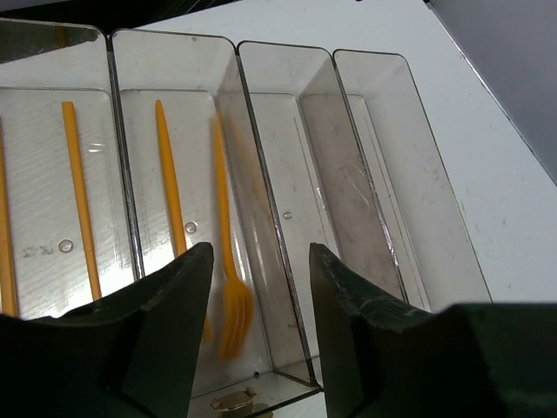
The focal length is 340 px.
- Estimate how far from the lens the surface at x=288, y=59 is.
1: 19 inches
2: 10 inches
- 2: 10 inches
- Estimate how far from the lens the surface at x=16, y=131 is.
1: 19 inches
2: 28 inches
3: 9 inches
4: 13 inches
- 3: 9 inches
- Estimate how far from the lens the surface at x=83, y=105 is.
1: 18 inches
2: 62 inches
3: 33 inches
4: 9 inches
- 4: 9 inches
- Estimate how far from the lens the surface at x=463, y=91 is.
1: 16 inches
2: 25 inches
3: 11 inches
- 1: 16 inches
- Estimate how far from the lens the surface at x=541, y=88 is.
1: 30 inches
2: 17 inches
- 2: 17 inches
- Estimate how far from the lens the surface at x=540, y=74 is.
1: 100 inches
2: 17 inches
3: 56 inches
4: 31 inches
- 2: 17 inches
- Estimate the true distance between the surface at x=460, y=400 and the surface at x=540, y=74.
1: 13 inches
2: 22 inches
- 2: 22 inches
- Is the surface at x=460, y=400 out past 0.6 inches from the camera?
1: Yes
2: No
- 1: Yes
